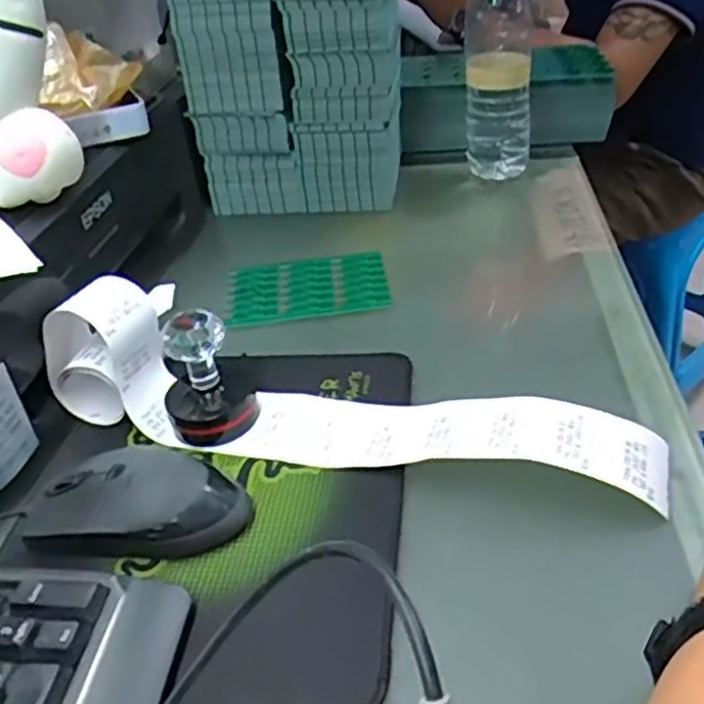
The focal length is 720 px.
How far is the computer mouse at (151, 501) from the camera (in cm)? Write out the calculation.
Endpoints: (35, 501), (254, 510)
Physical span ≈ 11.3 cm
Apparent span = sqrt((254 - 35)^2 + (510 - 501)^2) = 219 px
Distance from the camera = focal length * physical span / apparent span = 720 * 11.3 / 219 = 37.2 cm
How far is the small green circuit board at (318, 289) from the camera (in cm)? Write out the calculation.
Endpoints: (227, 298), (387, 279)
Physical span ≈ 12.9 cm
Apparent span = sqrt((387 - 227)^2 + (298 - 279)^2) = 161 px
Distance from the camera = focal length * physical span / apparent span = 720 * 12.9 / 161 = 57.7 cm
